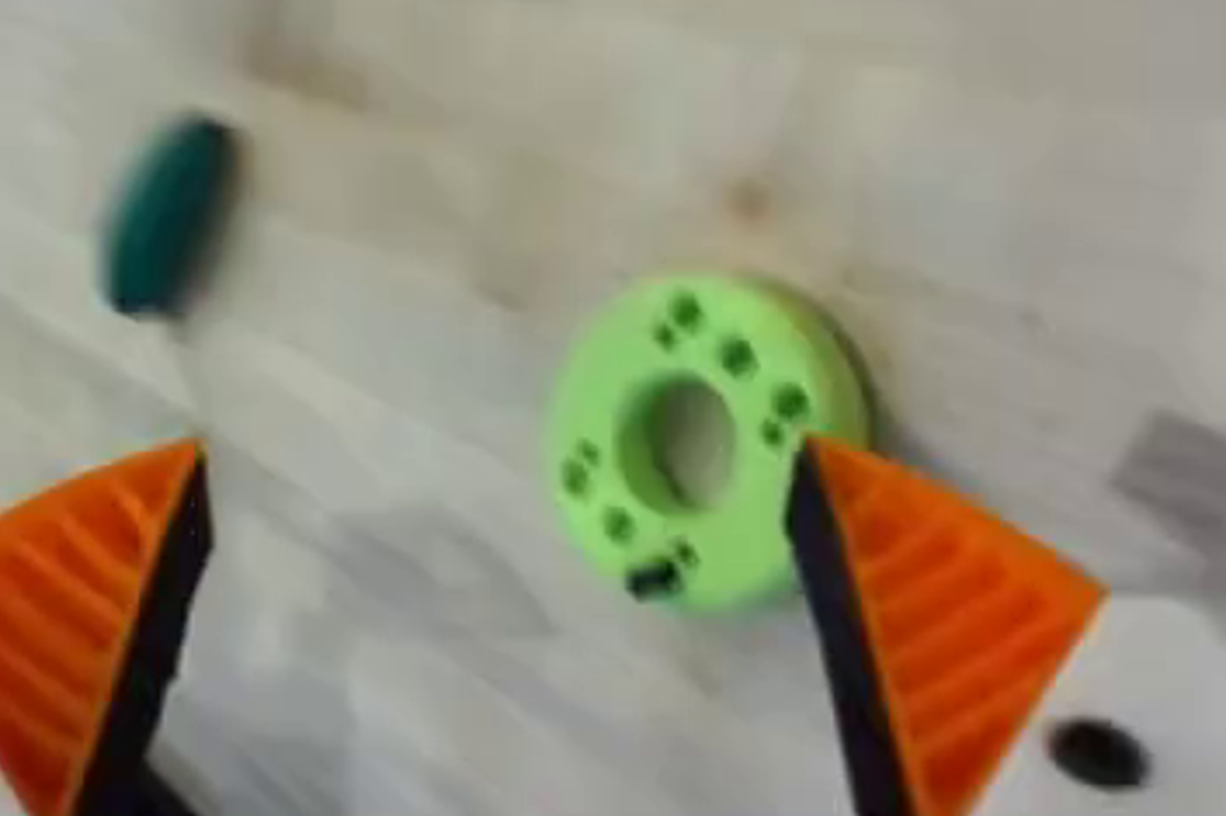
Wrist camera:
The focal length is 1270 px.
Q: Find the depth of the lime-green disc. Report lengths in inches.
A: Along the camera's viewing axis, the lime-green disc is 13.6 inches out.
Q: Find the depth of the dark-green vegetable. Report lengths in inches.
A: Along the camera's viewing axis, the dark-green vegetable is 19.3 inches out.
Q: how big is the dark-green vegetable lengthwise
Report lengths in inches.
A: Taking its longest dimension, the dark-green vegetable measures about 3.3 inches.
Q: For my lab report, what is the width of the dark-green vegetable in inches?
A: To fit around the dark-green vegetable, the fingers should spread 1.6 inches.
